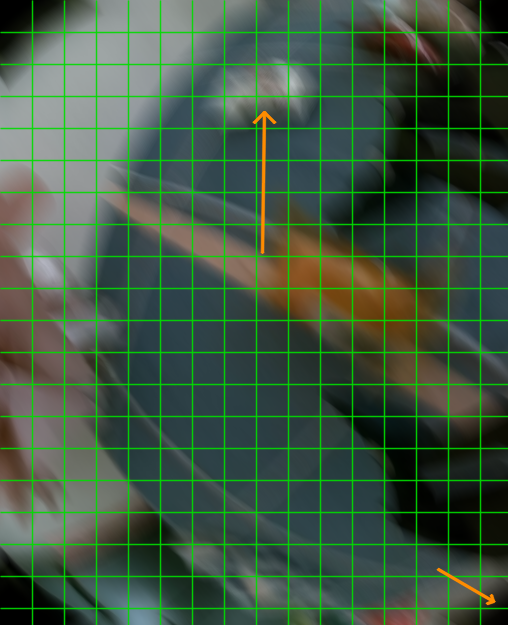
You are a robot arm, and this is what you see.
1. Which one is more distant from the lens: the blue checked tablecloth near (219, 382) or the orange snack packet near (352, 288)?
blue checked tablecloth
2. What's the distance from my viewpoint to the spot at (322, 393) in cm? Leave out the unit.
14.5
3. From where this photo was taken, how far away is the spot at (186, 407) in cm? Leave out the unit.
19.9
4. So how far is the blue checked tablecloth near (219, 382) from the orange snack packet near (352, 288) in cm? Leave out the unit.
13.0
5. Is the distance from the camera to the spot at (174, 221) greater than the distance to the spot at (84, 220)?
no
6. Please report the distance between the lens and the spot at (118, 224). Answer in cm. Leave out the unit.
24.6
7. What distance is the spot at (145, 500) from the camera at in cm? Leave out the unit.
26.9
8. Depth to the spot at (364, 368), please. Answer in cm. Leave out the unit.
13.3
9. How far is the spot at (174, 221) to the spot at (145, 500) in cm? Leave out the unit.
42.0
